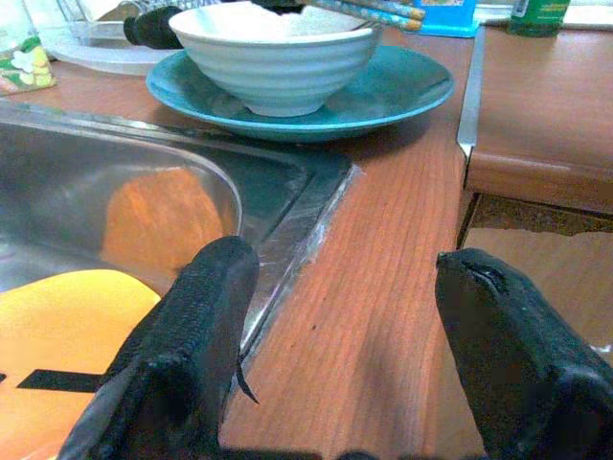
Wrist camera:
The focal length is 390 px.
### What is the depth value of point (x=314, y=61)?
244 mm

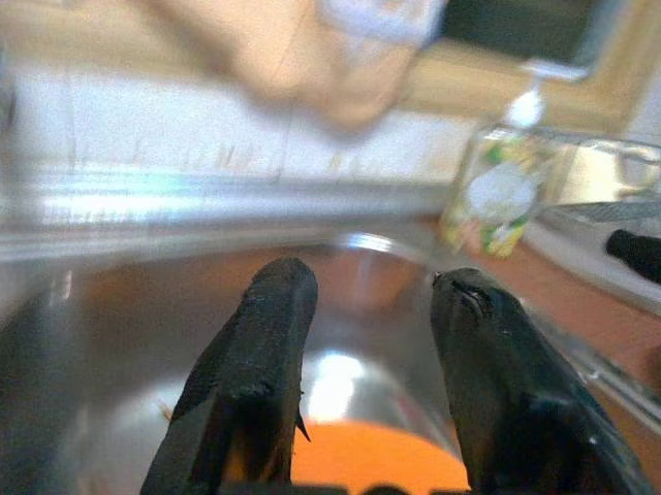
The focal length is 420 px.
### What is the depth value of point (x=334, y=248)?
377 mm

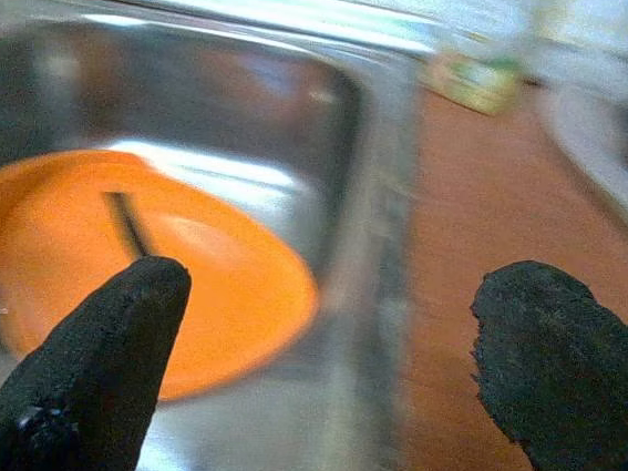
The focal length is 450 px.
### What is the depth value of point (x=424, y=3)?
456 mm

